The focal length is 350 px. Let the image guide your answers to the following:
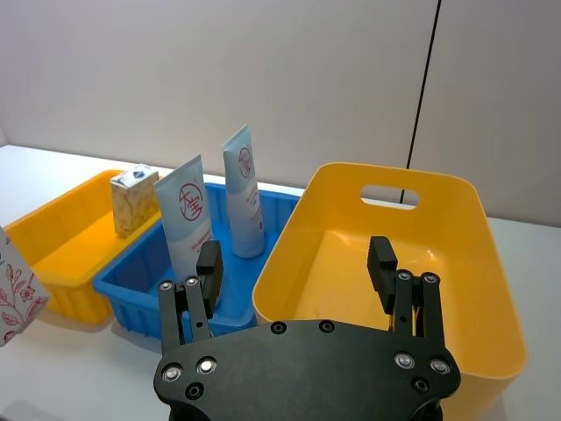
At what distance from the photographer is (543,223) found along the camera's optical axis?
0.557 metres

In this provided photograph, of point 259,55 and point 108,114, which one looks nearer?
point 259,55

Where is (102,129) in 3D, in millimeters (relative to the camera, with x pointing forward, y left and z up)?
(735, 387, 170)

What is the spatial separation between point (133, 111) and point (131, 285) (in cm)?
43.5

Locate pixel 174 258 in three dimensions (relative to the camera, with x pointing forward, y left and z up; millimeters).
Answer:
(341, 106, -49)

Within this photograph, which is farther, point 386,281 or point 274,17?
point 274,17

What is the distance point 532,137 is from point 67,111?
0.869 meters

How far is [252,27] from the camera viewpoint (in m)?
0.538

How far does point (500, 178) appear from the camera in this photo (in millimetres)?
542

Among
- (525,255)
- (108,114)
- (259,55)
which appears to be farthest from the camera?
(108,114)

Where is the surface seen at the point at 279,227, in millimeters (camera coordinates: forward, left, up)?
(509, 4, -28)

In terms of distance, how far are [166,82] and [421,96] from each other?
1.458ft

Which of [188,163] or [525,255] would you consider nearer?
[188,163]

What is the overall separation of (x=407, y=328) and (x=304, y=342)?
0.150 feet

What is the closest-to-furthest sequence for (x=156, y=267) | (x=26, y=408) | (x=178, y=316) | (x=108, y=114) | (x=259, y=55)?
(x=178, y=316)
(x=26, y=408)
(x=156, y=267)
(x=259, y=55)
(x=108, y=114)

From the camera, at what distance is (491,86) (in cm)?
48.4

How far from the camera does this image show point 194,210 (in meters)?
0.336

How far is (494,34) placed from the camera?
454 millimetres

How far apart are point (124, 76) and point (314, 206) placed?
1.566 ft

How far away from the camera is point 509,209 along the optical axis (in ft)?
1.839

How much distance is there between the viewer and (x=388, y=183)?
0.416 metres

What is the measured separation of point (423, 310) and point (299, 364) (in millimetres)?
66

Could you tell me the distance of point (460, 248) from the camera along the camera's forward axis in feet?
1.253
